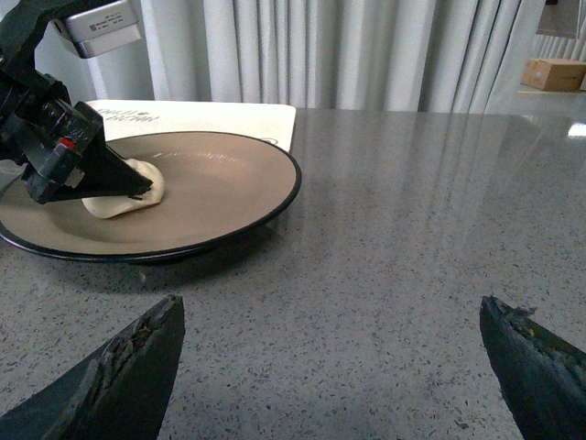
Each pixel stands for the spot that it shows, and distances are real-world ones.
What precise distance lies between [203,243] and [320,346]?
89 millimetres

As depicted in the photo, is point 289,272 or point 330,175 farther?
point 330,175

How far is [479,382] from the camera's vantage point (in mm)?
188

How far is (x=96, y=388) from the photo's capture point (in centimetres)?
6.5

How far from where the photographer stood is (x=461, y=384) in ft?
0.614

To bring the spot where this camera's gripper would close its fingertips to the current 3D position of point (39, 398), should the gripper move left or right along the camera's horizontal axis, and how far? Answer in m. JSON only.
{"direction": "left", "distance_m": 0.052}

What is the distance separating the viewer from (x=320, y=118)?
2.114 feet

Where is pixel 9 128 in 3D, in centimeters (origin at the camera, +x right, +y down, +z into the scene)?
(-17.8, -6.0, 22.7)

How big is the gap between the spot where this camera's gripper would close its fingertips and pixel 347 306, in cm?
14.2

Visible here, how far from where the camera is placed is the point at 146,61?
69.9cm

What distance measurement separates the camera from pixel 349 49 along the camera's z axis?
65.2 cm

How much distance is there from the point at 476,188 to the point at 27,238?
409 mm

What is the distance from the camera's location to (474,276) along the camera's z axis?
26.6 cm

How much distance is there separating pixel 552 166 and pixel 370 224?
302mm

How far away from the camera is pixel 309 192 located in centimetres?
38.3

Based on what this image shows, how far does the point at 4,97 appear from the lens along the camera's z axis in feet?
0.712

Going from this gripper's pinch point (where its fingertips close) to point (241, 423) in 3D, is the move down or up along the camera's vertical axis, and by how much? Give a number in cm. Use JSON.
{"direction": "down", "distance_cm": 7.0}

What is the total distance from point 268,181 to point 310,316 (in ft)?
0.421

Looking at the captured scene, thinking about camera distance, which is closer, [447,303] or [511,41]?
[447,303]

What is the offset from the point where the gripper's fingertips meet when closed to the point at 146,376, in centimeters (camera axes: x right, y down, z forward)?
(-4.0, 1.1, -2.1)

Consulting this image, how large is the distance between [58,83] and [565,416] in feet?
0.968

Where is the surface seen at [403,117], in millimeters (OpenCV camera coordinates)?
(199, -193, 657)

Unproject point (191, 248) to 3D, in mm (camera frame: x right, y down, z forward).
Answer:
(-57, 14, 207)

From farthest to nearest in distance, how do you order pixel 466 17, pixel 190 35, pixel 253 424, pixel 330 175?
pixel 190 35 → pixel 466 17 → pixel 330 175 → pixel 253 424

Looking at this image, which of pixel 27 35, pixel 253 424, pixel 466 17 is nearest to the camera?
pixel 253 424

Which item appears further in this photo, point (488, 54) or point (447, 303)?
point (488, 54)

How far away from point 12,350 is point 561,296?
346mm
